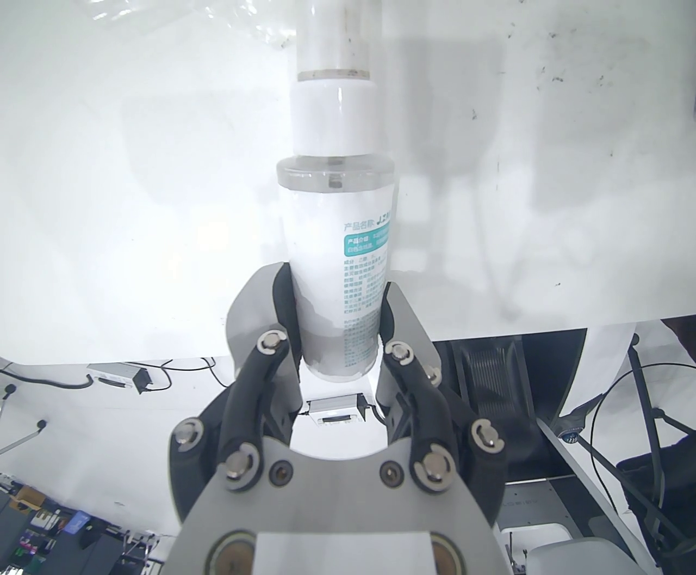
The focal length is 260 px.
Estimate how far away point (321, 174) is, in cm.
7.3
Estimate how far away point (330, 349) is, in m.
0.11
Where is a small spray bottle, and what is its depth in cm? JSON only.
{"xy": [337, 188], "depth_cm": 7.5}
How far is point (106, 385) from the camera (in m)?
1.26
